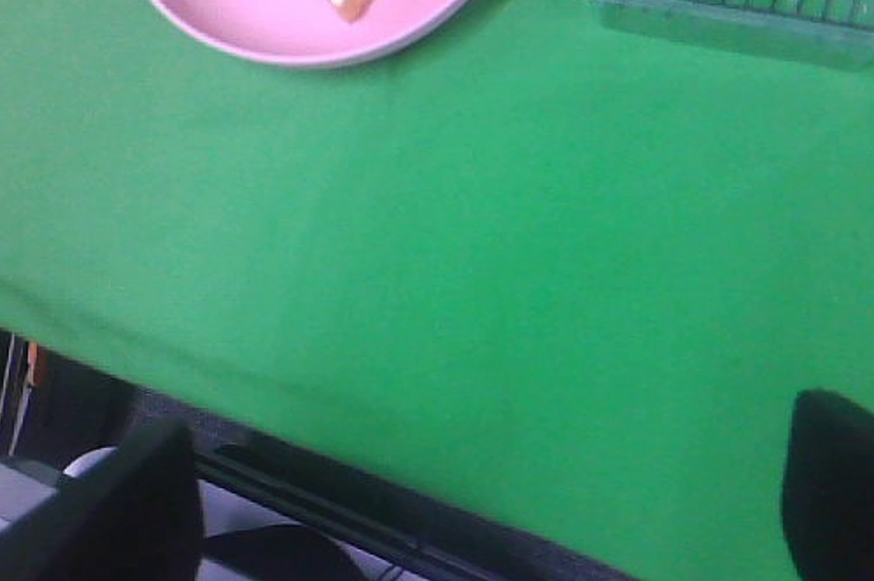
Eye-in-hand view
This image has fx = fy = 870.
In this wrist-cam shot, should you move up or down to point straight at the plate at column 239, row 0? up
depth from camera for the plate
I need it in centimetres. 44.0
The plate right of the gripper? No.
